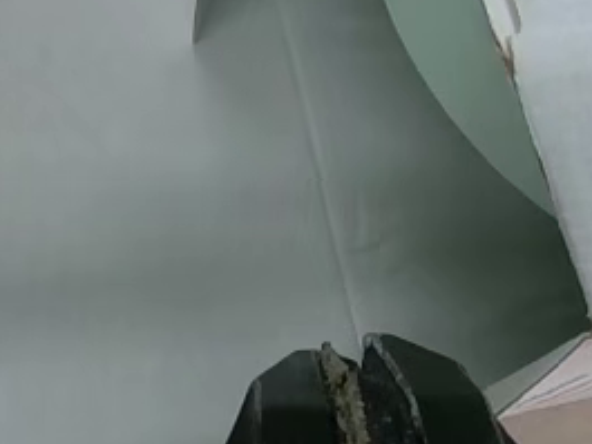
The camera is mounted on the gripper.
Is the surface at (345,425) further back in the scene than the surface at (10,97)? Reply YES or NO.
Answer: NO
Depth of the surface at (59,320) from the viewer?
Answer: Its depth is about 168 mm.
Is it the case that the surface at (441,398) is closer to the camera than the surface at (157,199)? Reply YES or NO.
Answer: YES
Estimate how far from the lens the surface at (300,306) is.
Answer: Estimated at 179 mm.
